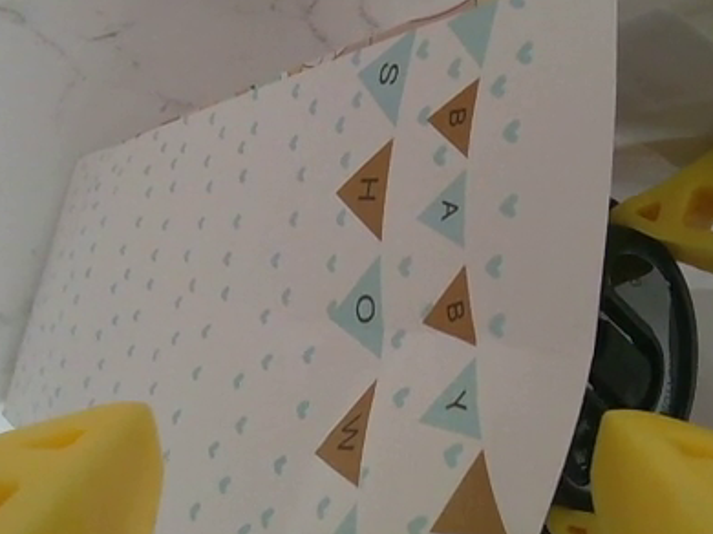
<question>Can you tell how far the surface at (399, 105) is from the camera? Tell me briefly.</question>
<answer>Maybe 0.141m.</answer>
<question>Could you figure out which of the surface at (123, 244) and the surface at (479, 384) is farther away? Answer in a sentence.</question>
<answer>The more distant is the surface at (123, 244).</answer>
<question>What's the camera's distance to the surface at (379, 191)? Answer in a sentence.</question>
<answer>I'd say 0.140m.</answer>
<question>Order the surface at (481, 286) and the surface at (95, 209) by distance to the camera: which is closest? Tell me briefly.</question>
<answer>The surface at (481, 286).</answer>
<question>what's the real distance the surface at (479, 384) to the surface at (399, 105)
Answer in a sentence.</question>
<answer>The distance is about 0.060m.</answer>
